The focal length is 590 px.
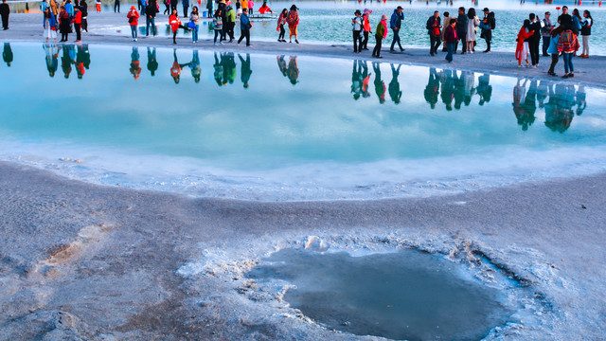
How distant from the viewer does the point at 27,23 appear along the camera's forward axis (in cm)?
3800

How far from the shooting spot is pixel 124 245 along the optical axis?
674 cm

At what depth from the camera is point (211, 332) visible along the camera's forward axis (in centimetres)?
503

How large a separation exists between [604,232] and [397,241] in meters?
2.54

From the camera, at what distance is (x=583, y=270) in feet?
20.3

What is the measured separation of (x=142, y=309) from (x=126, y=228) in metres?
2.02

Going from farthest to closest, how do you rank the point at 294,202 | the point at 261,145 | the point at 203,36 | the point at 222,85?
the point at 203,36, the point at 222,85, the point at 261,145, the point at 294,202

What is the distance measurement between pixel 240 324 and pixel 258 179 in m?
4.42

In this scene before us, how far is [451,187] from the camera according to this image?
8820 mm

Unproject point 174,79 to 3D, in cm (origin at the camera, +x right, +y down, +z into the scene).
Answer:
(-411, -293, 1888)

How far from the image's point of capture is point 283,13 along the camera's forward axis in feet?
91.2

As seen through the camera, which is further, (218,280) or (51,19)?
(51,19)

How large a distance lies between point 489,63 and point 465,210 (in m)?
15.5

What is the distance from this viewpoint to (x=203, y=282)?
19.4 ft

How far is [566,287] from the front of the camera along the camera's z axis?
5.82 metres

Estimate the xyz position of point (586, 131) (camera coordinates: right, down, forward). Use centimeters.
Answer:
(608, -84, 1263)

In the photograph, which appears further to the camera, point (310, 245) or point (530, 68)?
point (530, 68)

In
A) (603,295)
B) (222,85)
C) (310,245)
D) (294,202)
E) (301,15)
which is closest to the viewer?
(603,295)

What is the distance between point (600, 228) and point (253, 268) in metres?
4.30

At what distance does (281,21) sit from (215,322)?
24.3 meters

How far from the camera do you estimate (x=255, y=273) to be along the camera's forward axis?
6203mm

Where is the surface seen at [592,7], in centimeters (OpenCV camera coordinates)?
(3644, -2058, 7425)

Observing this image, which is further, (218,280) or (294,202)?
(294,202)
